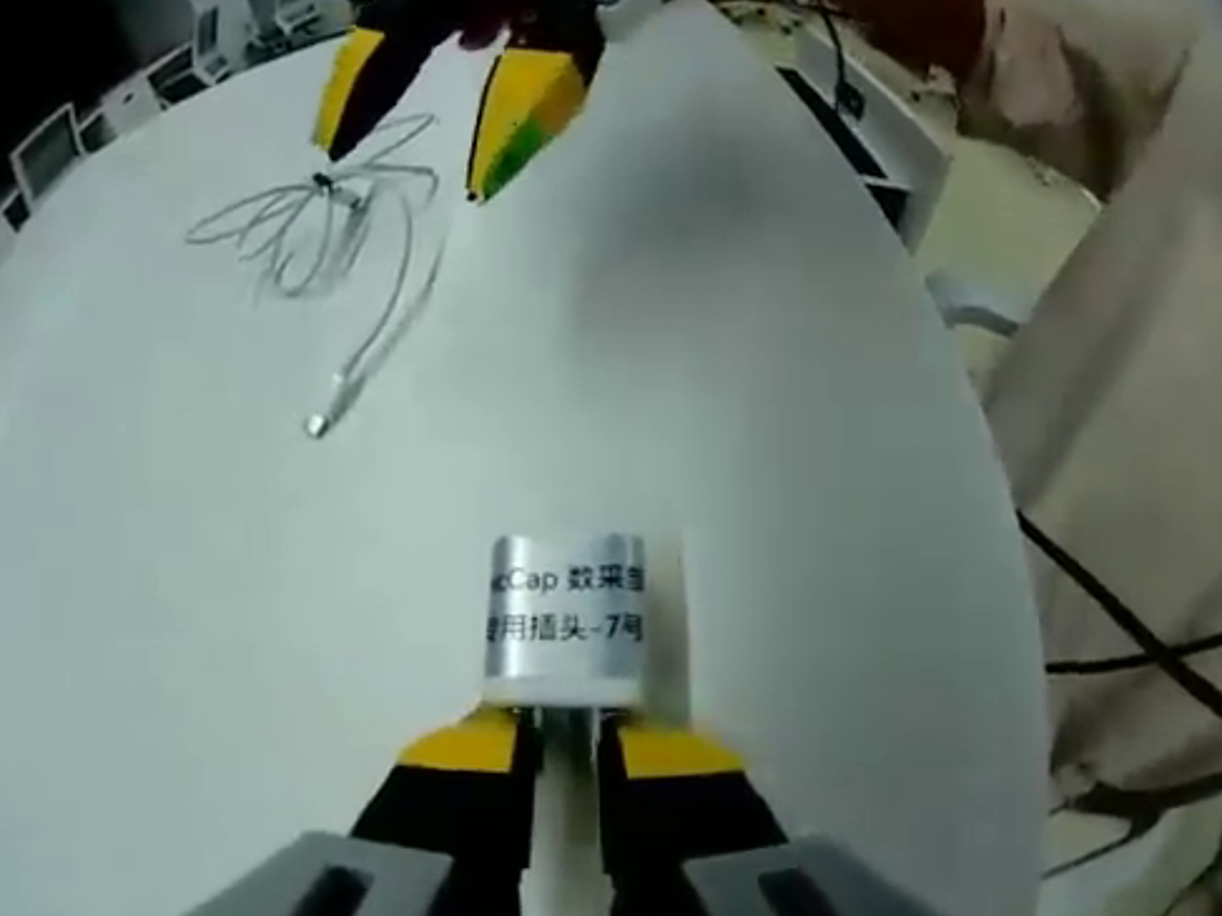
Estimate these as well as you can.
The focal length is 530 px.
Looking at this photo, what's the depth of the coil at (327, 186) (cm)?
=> 22.2 cm
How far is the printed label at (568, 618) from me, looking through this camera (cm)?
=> 11.1 cm
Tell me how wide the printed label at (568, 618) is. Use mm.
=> 34 mm
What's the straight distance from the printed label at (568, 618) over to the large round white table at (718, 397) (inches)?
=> 3.8 in
